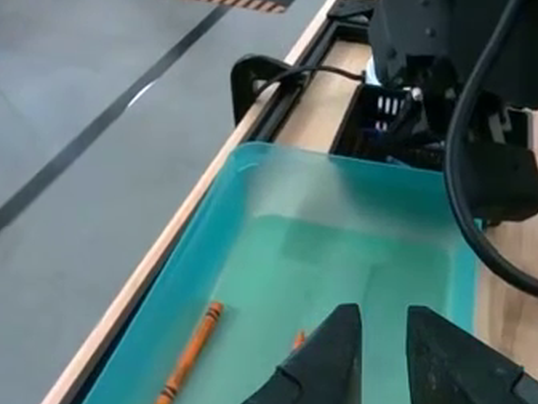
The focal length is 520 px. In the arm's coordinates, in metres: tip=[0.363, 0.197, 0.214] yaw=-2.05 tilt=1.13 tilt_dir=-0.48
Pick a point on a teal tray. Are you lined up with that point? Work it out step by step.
Teal tray: pixel (287, 265)
Spot straight below the gripper: below the picture
Error right in the picture ≈ -0.050 m
Error up in the picture ≈ 0.200 m
Picture right, in the arm's axes = (cos(yaw), sin(yaw)) = (cos(-2.05), sin(-2.05)) = (-0.461, -0.887)
Picture up, in the arm's axes = (-sin(yaw), cos(yaw)) = (0.887, -0.461)
Move = error right · picture right + error up · picture up = -0.050 · (-0.461, -0.887) + 0.200 · (0.887, -0.461) = (0.200, -0.048) m
Goal = tip + move = (0.363, 0.197) + (0.200, -0.048) = (0.563, 0.149) m
Length of the move = √(0.200² + (-0.048)²) = 0.206 m
Lined up (within 0.02 m)? 0.206 ≥ 0.02, so no
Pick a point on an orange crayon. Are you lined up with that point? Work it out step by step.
Orange crayon: pixel (184, 359)
Spot straight below the gripper: below the picture
Error right in the picture ≈ -0.110 m
Error up in the picture ≈ 0.114 m
Picture right, in the arm's axes = (cos(yaw), sin(yaw)) = (cos(-2.05), sin(-2.05)) = (-0.461, -0.887)
Picture up, in the arm's axes = (-sin(yaw), cos(yaw)) = (0.887, -0.461)
Move = error right · picture right + error up · picture up = -0.110 · (-0.461, -0.887) + 0.114 · (0.887, -0.461) = (0.152, 0.045) m
Goal = tip + move = (0.363, 0.197) + (0.152, 0.045) = (0.515, 0.242) m
Length of the move = √(0.152² + 0.045²) = 0.159 m
Lined up (within 0.02 m)? 0.159 ≥ 0.02, so no
